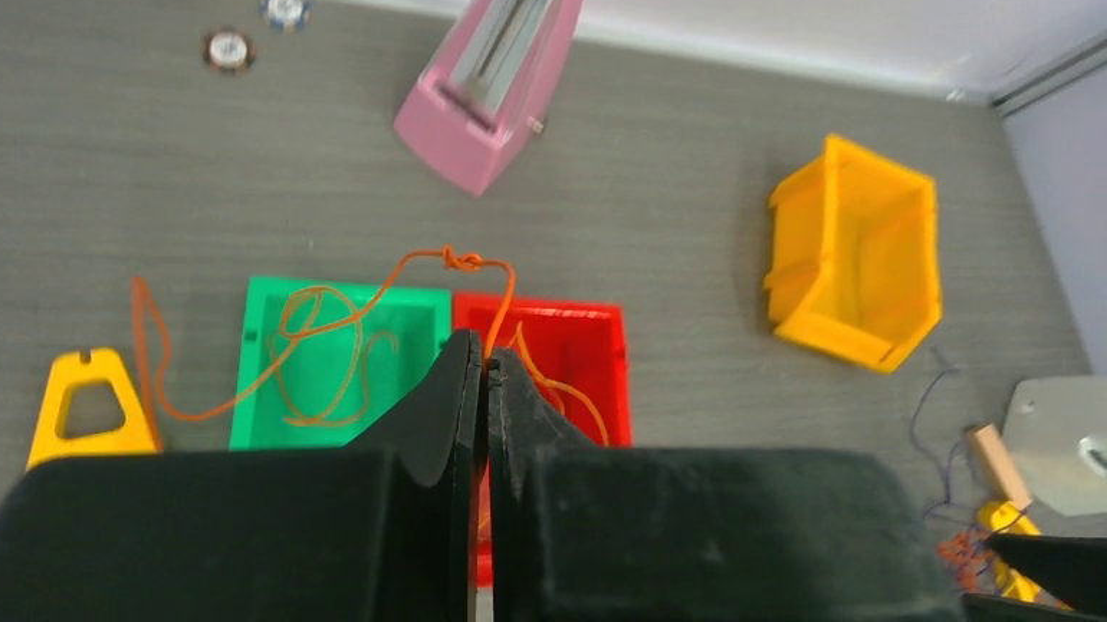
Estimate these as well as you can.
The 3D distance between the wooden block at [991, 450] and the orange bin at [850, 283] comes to 19.7 cm.
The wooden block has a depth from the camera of 57.4 cm.
